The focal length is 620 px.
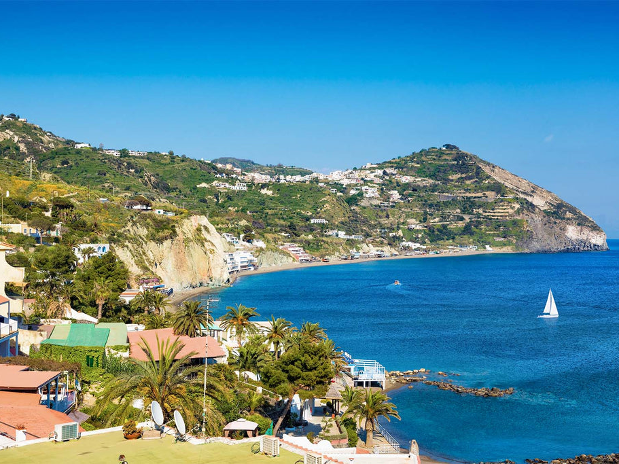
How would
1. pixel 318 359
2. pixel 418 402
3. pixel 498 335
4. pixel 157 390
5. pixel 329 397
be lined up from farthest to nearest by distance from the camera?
pixel 498 335 → pixel 418 402 → pixel 329 397 → pixel 318 359 → pixel 157 390

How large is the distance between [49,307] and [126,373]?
17.9m

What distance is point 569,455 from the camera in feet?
115

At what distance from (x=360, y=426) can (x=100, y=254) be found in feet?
156

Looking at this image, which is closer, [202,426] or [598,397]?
[202,426]

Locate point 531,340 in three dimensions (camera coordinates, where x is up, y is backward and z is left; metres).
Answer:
(-12.17, -69.87, -24.79)

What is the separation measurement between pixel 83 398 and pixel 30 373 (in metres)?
5.23

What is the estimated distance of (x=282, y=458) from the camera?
1623 cm

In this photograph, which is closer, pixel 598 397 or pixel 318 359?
pixel 318 359

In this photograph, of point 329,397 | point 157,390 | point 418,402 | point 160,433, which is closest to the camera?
point 160,433

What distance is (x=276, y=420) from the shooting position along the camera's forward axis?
32.5 meters

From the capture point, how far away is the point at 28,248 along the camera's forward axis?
2316 inches

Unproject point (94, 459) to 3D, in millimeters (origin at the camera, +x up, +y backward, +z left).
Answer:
(-5790, -15825, 5461)

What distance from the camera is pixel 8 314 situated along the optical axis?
105 feet

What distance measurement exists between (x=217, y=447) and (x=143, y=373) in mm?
6720

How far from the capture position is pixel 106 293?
49.1 m

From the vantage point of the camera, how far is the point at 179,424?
17341 mm

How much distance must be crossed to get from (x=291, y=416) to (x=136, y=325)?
588 inches

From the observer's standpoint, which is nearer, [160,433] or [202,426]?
[160,433]

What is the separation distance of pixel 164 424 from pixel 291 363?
32.4ft

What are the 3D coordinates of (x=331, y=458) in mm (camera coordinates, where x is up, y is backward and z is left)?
(-5759, -15815, -569)

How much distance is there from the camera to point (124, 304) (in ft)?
176

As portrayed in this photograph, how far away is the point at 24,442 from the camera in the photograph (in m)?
16.7
